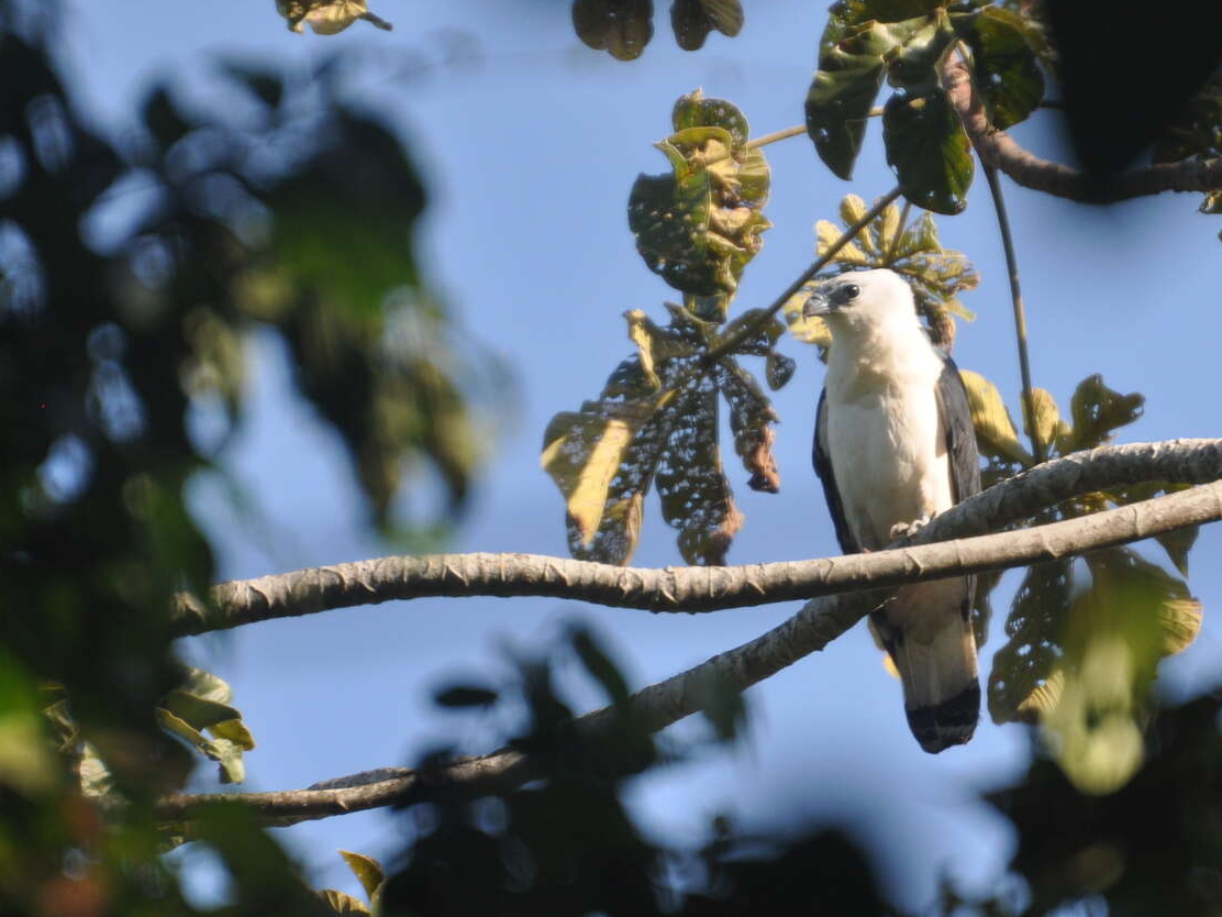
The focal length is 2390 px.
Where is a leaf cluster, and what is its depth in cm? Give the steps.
Position in the image: (679, 356)
Endpoints: (630, 559), (729, 105)
Span in the image = sqrt((729 - 630)**2 + (559 - 105)**2) = 465 px
True span ~ 47.1 cm
Depth = focal length * true span / span in the image = 2390 * 47.1 / 465 = 242.1 cm
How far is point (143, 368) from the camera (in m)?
0.979
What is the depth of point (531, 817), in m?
1.045
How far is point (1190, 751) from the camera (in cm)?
102.2
